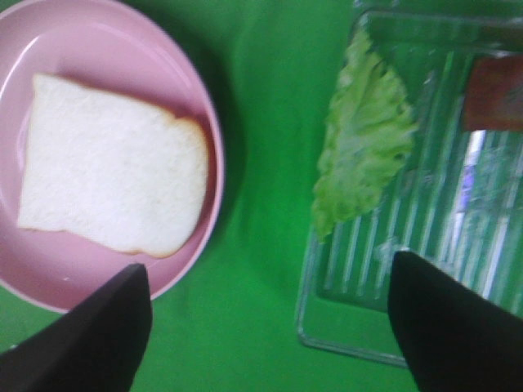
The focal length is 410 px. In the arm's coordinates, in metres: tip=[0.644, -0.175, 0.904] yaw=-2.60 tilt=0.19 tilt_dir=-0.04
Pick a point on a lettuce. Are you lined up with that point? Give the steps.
Lettuce: pixel (371, 126)
Going straight down, the gripper lands at: (294, 168)
Gap right in the image ≈ 0.046 m
Gap up in the image ≈ 0.030 m
Image right, in the arm's axes = (cos(yaw), sin(yaw)) = (cos(-2.60), sin(-2.60)) = (-0.857, -0.516)
Image up, in the arm's axes = (-sin(yaw), cos(yaw)) = (0.516, -0.857)
Move = gap right * image right + gap up * image up = 0.046 * (-0.857, -0.516) + 0.030 * (0.516, -0.857) = (-0.024, -0.049) m
Target = tip + move = (0.644, -0.175) + (-0.024, -0.049) = (0.620, -0.224) m
Length of the move = sqrt((-0.024)^2 + (-0.049)^2) = 0.055 m
Lined up (within 0.02 m)? 0.055 >= 0.02, so no
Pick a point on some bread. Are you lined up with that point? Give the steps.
Bread: pixel (115, 175)
Going straight down, the gripper lands at: (294, 168)
Gap right in the image ≈ -0.113 m
Gap up in the image ≈ -0.003 m
Image right, in the arm's axes = (cos(yaw), sin(yaw)) = (cos(-2.60), sin(-2.60)) = (-0.857, -0.516)
Image up, in the arm's axes = (-sin(yaw), cos(yaw)) = (0.516, -0.857)
Move = gap right * image right + gap up * image up = -0.113 * (-0.857, -0.516) + (-0.003) * (0.516, -0.857) = (0.095, 0.061) m
Target = tip + move = (0.644, -0.175) + (0.095, 0.061) = (0.739, -0.114) m
Length of the move = sqrt(0.095^2 + 0.061^2) = 0.113 m
Lined up (within 0.02 m)? 0.113 >= 0.02, so no
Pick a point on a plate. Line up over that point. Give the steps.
Plate: pixel (100, 44)
Going straight down, the gripper lands at: (294, 168)
Gap right in the image ≈ -0.132 m
Gap up in the image ≈ 0.078 m
Image right, in the arm's axes = (cos(yaw), sin(yaw)) = (cos(-2.60), sin(-2.60)) = (-0.857, -0.516)
Image up, in the arm's axes = (-sin(yaw), cos(yaw)) = (0.516, -0.857)
Move = gap right * image right + gap up * image up = -0.132 * (-0.857, -0.516) + 0.078 * (0.516, -0.857) = (0.153, 0.001) m
Target = tip + move = (0.644, -0.175) + (0.153, 0.001) = (0.797, -0.174) m
Length of the move = sqrt(0.153^2 + 0.001^2) = 0.153 m
Lined up before the move (within 0.02 m)? 0.153 >= 0.02, so no
